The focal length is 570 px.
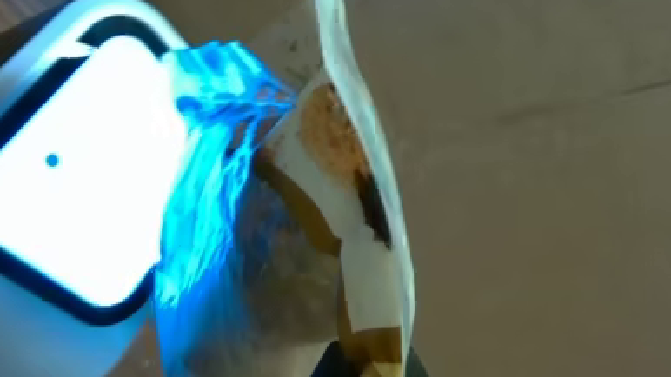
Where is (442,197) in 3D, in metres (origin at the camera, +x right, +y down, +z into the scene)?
(0.057, 0.004, 0.294)

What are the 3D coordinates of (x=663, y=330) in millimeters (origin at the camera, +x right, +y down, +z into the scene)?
(185, 81, 309)

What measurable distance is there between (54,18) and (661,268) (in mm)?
289

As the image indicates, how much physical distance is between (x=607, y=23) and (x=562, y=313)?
7.10 inches

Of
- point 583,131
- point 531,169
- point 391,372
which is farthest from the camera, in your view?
point 531,169

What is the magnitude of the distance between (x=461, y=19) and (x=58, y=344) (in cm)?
18.9

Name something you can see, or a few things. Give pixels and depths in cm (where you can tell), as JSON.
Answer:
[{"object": "bag", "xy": [254, 325]}, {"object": "white barcode scanner", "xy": [47, 238], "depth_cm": 17.3}]

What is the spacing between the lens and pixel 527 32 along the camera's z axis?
223mm

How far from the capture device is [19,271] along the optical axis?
16.7 cm

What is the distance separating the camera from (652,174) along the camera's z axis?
0.812 feet

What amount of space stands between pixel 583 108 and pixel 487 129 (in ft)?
0.141

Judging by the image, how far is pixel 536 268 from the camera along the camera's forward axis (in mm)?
307

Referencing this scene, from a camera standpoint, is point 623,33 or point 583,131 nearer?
point 623,33

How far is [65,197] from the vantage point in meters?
0.175

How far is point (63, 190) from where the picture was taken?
0.575 ft

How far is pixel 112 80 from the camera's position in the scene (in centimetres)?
18.1

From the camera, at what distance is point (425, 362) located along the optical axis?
0.396 metres
